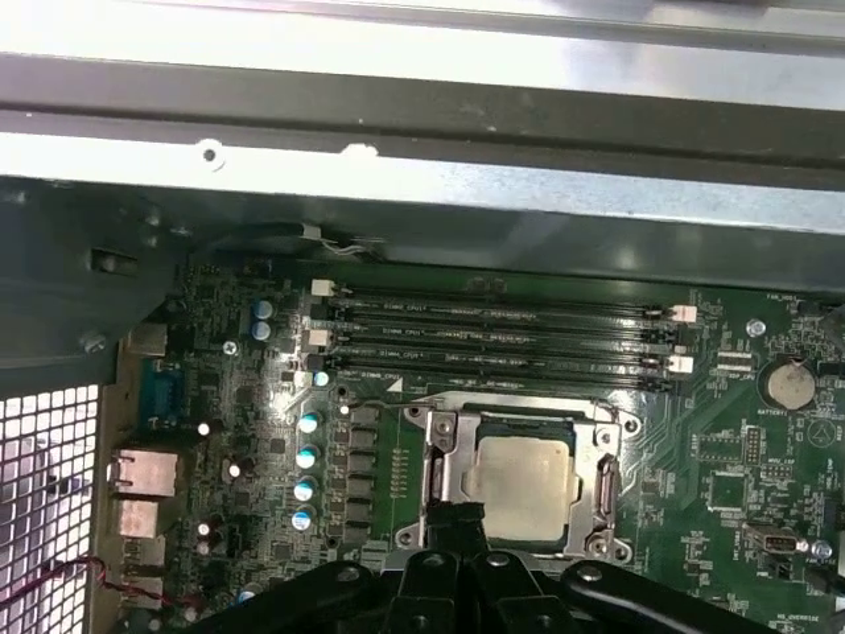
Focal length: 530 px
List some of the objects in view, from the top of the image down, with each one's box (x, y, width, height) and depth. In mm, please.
1. green motherboard: [140, 258, 705, 375], 226 mm
2. black RAM slot: [350, 287, 319, 34], 226 mm
3. blue capacitor: [252, 300, 21, 20], 220 mm
4. blue capacitor: [251, 321, 21, 20], 219 mm
5. metal CPU socket: [404, 391, 238, 170], 219 mm
6. blue capacitor: [297, 412, 23, 23], 219 mm
7. blue capacitor: [296, 445, 24, 24], 219 mm
8. blue capacitor: [293, 477, 24, 25], 219 mm
9. blue capacitor: [292, 506, 21, 25], 219 mm
10. red wire: [0, 556, 195, 54], 164 mm
11. blue capacitor: [235, 582, 28, 22], 224 mm

